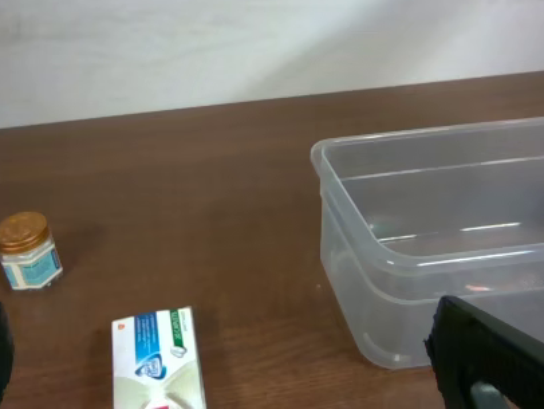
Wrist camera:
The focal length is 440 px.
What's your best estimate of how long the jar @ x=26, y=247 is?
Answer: ~5.9 centimetres.
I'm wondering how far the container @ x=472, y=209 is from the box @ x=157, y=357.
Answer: ~26.3 centimetres.
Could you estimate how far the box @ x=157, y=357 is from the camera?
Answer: ~25.1 centimetres.
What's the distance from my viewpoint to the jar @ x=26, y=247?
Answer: ~31.7 centimetres.
